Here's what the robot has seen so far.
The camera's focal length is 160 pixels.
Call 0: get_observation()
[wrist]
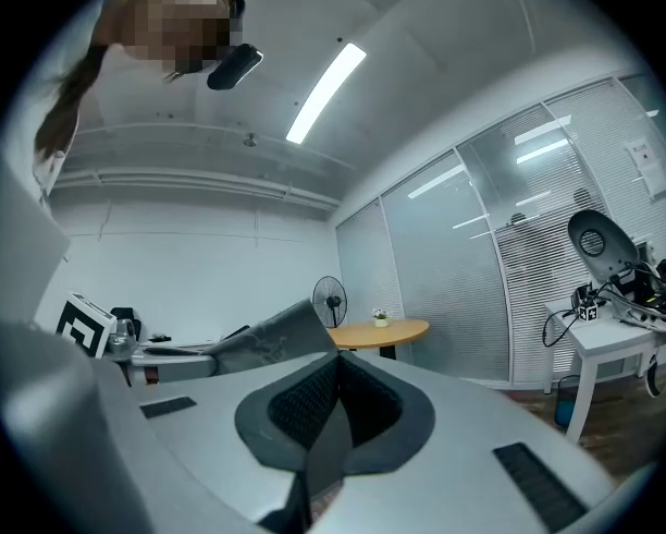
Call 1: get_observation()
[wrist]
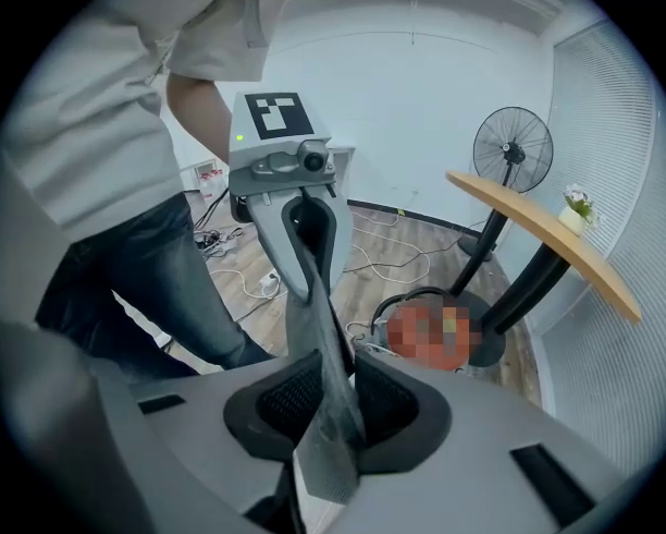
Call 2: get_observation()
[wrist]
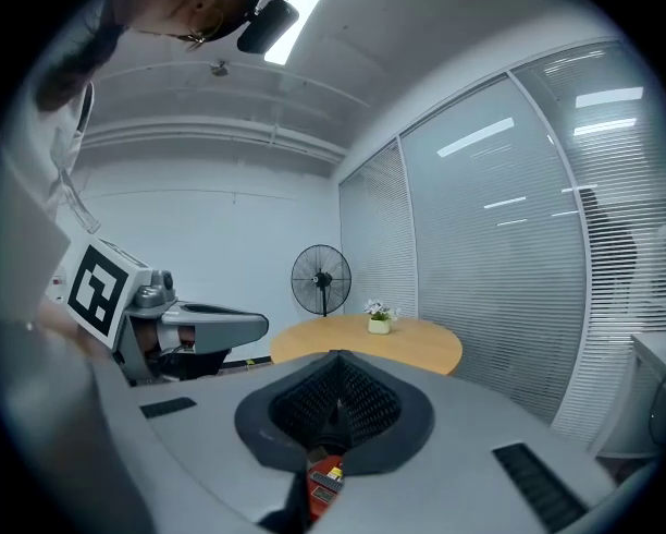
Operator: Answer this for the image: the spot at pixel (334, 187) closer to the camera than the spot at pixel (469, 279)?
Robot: no
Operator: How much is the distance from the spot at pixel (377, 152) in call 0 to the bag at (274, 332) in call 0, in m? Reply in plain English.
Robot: It's about 2.8 metres.
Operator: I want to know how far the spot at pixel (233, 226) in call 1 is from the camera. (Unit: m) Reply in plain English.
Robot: I'd estimate 1.6 metres.
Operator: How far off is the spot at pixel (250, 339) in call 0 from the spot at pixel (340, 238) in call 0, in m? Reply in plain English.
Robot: I'd say 2.8 metres.
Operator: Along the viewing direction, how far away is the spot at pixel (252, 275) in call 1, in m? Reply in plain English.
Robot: It's roughly 1.1 metres from the lens.
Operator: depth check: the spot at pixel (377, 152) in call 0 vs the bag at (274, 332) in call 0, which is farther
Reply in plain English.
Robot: It's the spot at pixel (377, 152) in call 0.
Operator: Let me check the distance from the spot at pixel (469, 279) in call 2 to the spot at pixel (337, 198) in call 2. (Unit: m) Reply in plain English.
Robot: My estimate is 1.9 metres.
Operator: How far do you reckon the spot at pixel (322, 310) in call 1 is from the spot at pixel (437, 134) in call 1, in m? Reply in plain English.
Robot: Estimated: 2.0 metres.
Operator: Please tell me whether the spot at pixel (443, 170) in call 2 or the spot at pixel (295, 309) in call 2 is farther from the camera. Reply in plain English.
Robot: The spot at pixel (295, 309) in call 2 sits farther back.
